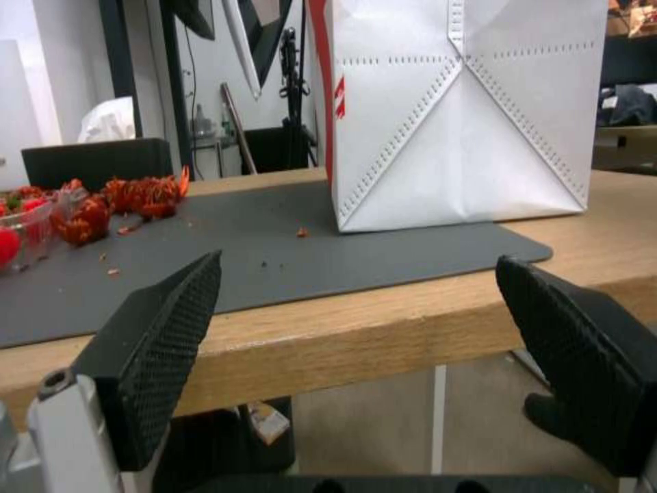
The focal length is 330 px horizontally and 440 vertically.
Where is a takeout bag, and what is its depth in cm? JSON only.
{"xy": [458, 102], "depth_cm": 25.1}
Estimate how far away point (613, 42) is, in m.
1.11
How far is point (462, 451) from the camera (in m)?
1.16
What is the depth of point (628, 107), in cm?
97.8
